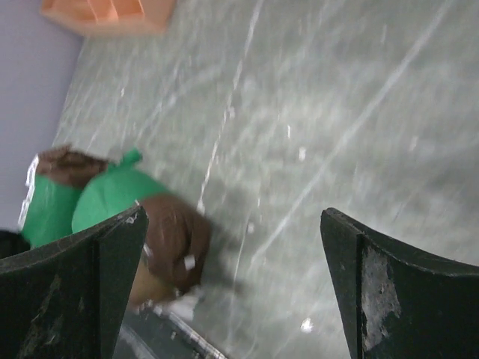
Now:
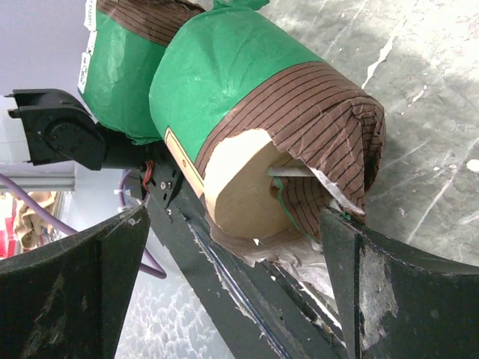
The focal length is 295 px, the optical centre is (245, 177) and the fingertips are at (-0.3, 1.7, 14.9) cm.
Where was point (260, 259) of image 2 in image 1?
[143, 307]
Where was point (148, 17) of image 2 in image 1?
[71, 175]
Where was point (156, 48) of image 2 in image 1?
[77, 193]
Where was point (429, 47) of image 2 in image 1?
[223, 173]
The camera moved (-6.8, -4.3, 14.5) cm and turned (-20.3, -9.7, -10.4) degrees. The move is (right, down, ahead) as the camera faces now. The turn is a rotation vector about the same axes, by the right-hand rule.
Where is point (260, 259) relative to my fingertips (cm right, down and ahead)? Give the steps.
In image 1: (143, 307)
Lens distortion: small
Without the rotation = (143, 307) rotated by (20.3, 9.7, 10.4) degrees = (192, 179)
Disparity in y = 179 − 259 = -80 px
Pixels from centre = 179 − 177 = 2 px
Depth = (focal length × move down − pixels from centre × move ahead) ÷ disparity = (295 × (-4.3) − 2 × 14.5) ÷ (-80) = (-1268.5 − 29) ÷ (-80) = -1297.5 ÷ (-80) = 16.2 cm
Right of the camera = (x − centre x) × depth ÷ focal length = (260 − 245) × 16.2 ÷ 295 = 0.8 cm
Down from the camera = (y − centre y) × depth ÷ focal length = (259 − 177) × 16.2 ÷ 295 = 4.5 cm
Offset = (right, down, depth) − fingertips = (0.8, 4.5, 16.2) − (-0.3, 1.7, 14.9) = (1.1, 2.8, 1.3) cm
Between the fingers? no
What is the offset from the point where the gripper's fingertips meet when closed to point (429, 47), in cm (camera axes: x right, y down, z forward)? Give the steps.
In image 1: (223, 173)
Lens distortion: small
Without the rotation = (223, 173) rotated by (20.3, 9.7, 10.4) degrees = (285, 64)
Disparity in x = 285 − 429 = -144 px
Pixels from centre = 285 − 245 = 40 px
Depth = (focal length × move right − pixels from centre × move ahead) ÷ disparity = (295 × (-6.8) − 40 × 14.5) ÷ (-144) = (-2006 − 580) ÷ (-144) = -2586 ÷ (-144) = 18.0 cm
Right of the camera ≈ 11.4 cm
Down from the camera ≈ -8.0 cm
Offset = (right, down, depth) − fingertips = (11.4, -8.0, 18.0) − (-0.3, 1.7, 14.9) = (11.7, -9.7, 3.1) cm
Between the fingers? no
